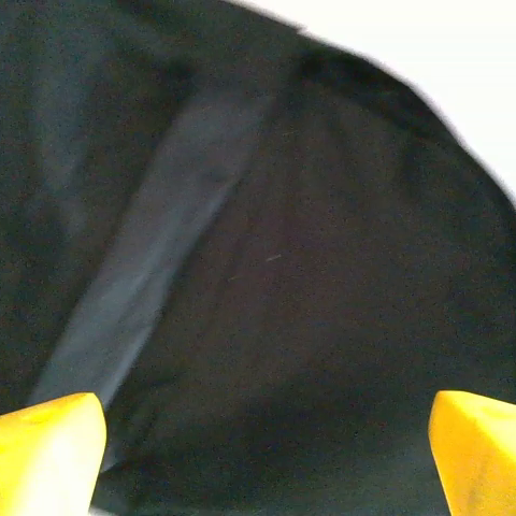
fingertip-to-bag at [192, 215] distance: 6.3 in.
